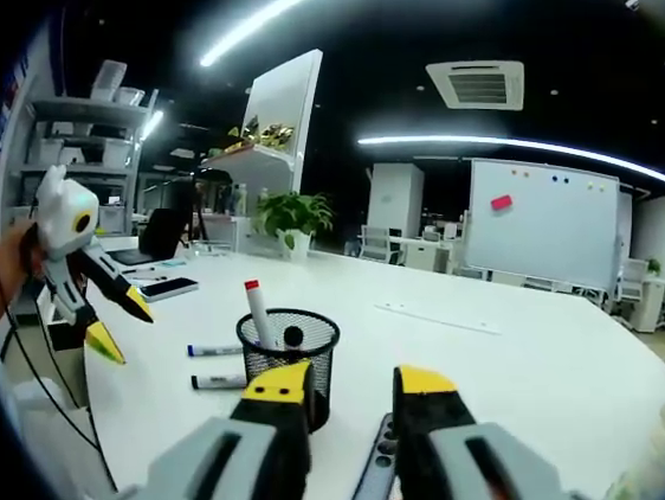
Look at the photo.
Q: How far is the surface at column 168, row 296 away from the surface at column 538, row 166 in centimeters?
A: 154.8
Q: Is the surface at column 239, row 224 or is the surface at column 486, row 367 the farther one from the camera?
A: surface at column 239, row 224
Q: I need the actual distance from the surface at column 483, row 152 to the surface at column 486, row 367, not the on-screen one. Give it in centimeters.
A: 533.7
